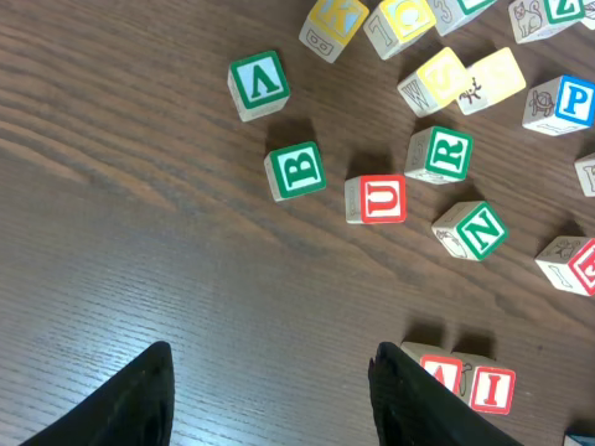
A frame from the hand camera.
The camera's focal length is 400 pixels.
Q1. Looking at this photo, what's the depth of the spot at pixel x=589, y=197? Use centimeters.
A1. 32.5 centimeters

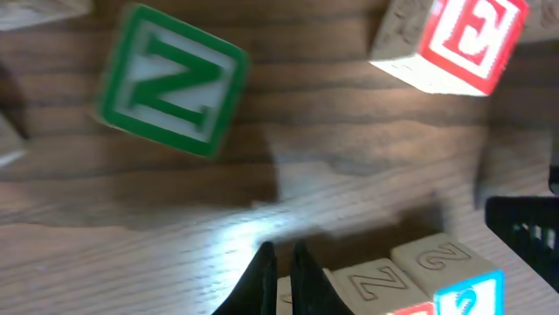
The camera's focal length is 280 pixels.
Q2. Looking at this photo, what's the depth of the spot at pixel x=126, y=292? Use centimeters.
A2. 11.0 centimeters

